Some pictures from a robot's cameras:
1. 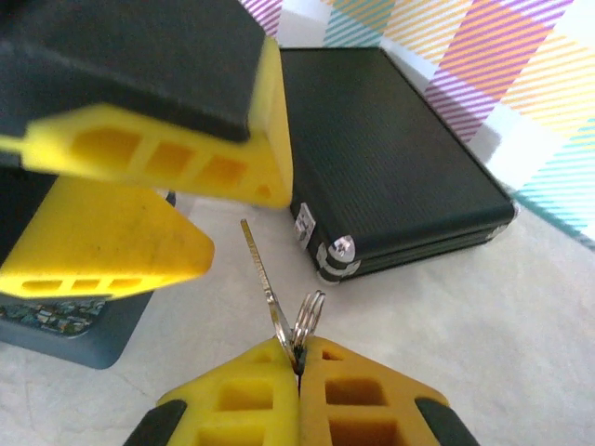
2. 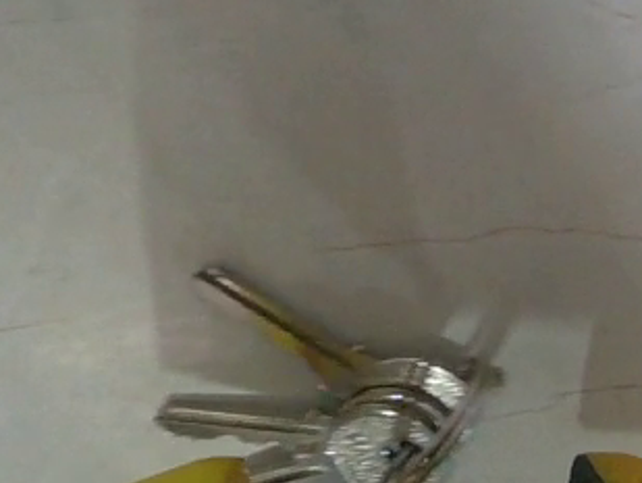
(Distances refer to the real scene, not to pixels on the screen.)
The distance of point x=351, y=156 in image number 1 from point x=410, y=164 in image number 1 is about 5.9cm.
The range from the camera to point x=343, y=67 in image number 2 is 9.0cm.
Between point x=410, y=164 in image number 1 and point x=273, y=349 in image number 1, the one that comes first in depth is point x=273, y=349 in image number 1.
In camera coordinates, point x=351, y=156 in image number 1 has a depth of 34.6cm.
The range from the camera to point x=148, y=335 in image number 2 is 10.8cm.
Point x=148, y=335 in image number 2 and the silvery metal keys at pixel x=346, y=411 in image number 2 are 2.7cm apart.
